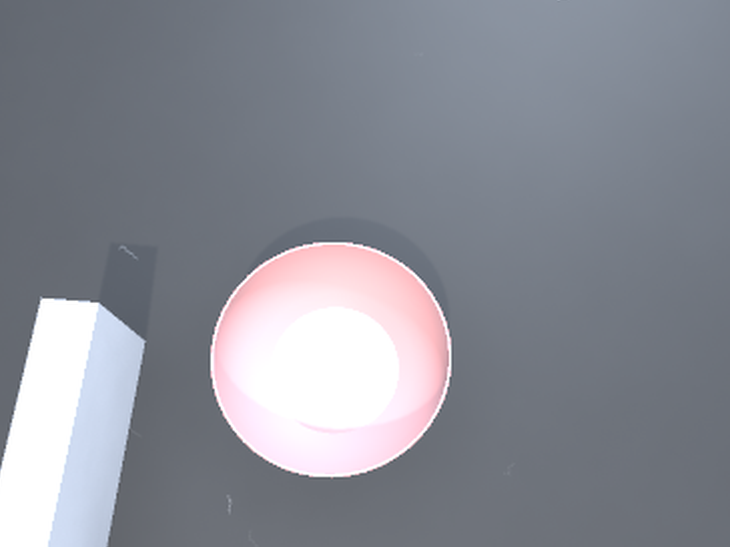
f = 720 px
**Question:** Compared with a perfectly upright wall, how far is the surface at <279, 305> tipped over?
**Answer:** 47 degrees

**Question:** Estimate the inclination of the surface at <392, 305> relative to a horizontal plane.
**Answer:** 44 degrees

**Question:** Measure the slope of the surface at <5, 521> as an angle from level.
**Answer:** 0 degrees

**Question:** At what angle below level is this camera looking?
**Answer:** 71 degrees

